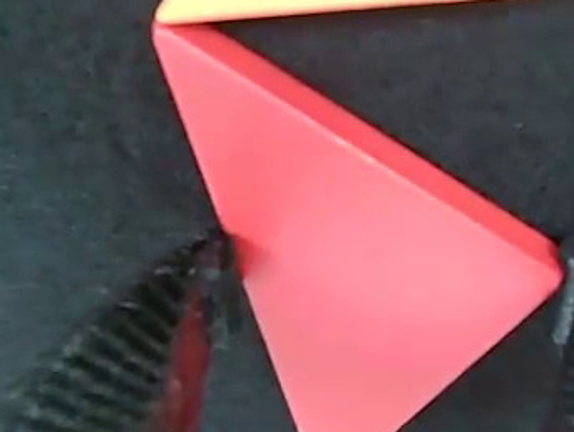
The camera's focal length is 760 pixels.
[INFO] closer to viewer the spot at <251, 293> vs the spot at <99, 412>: spot at <99, 412>
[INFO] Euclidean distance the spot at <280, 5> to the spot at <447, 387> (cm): 7.4
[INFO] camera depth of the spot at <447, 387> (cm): 13.3
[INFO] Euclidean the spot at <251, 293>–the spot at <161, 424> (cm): 3.4
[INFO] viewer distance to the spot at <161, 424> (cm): 9.2
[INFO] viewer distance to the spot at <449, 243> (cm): 10.7
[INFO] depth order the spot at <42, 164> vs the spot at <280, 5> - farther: spot at <42, 164>
